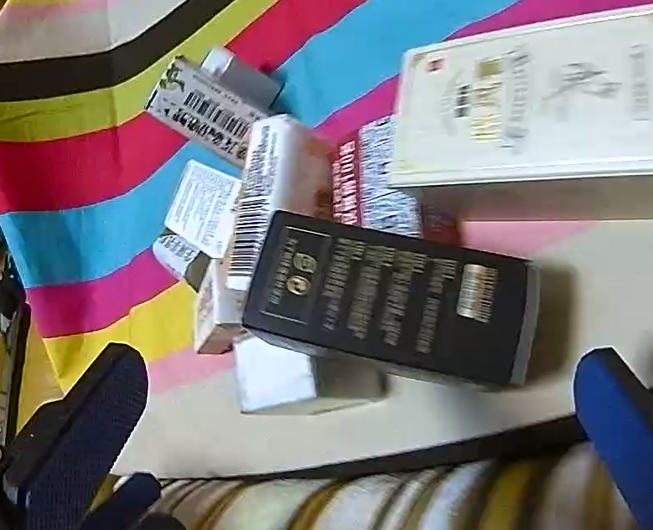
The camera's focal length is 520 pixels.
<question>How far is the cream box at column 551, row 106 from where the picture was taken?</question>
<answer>About 124 mm</answer>
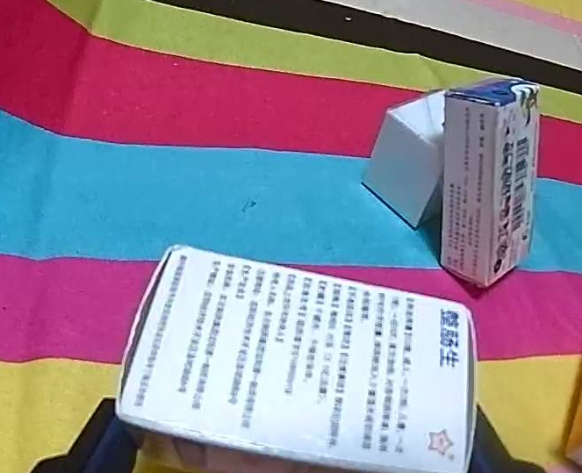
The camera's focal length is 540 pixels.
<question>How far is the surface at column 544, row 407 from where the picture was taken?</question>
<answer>About 170 mm</answer>
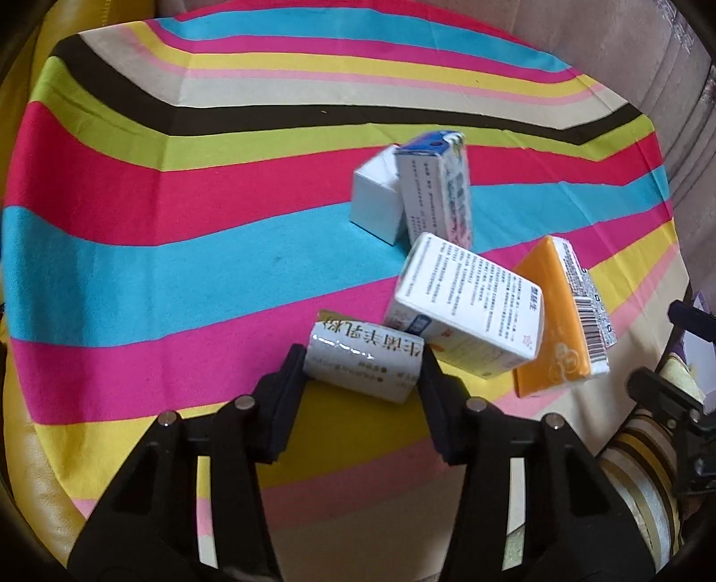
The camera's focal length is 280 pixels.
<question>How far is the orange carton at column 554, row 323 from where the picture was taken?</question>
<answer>About 99 mm</answer>
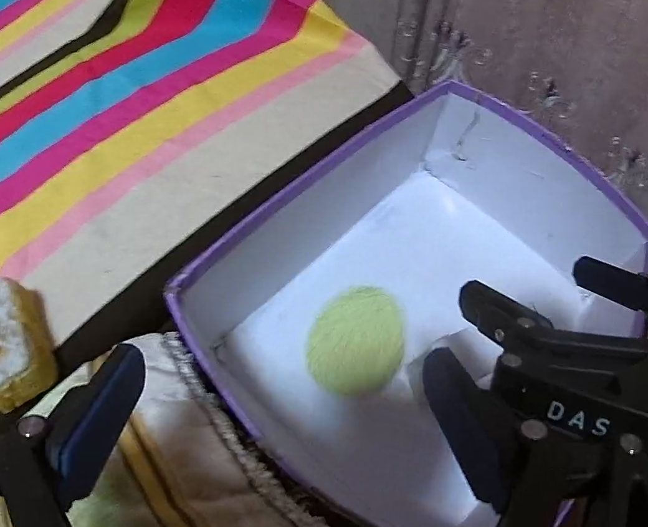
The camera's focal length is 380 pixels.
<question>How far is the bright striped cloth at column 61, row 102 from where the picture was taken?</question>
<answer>About 271 mm</answer>
